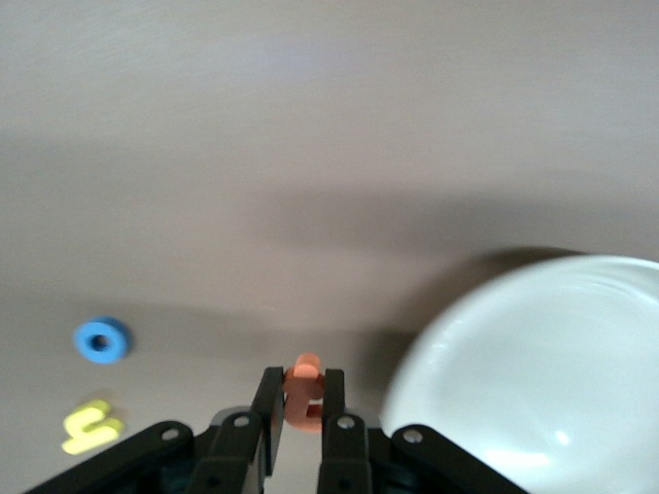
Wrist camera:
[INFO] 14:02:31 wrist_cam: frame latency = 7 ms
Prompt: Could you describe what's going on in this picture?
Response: A black two-fingered gripper is holding a small orange piece over a plain greyish surface. A blue ring-shaped piece and a yellow curvy piece lie to the left. A shiny white round dish is partly in view on the right.

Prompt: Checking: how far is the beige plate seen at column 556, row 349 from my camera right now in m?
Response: ~0.219 meters.

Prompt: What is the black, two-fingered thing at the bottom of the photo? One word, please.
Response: Gripper

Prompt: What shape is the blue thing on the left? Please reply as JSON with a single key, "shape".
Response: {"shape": "ring"}

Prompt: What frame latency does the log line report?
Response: 7 ms

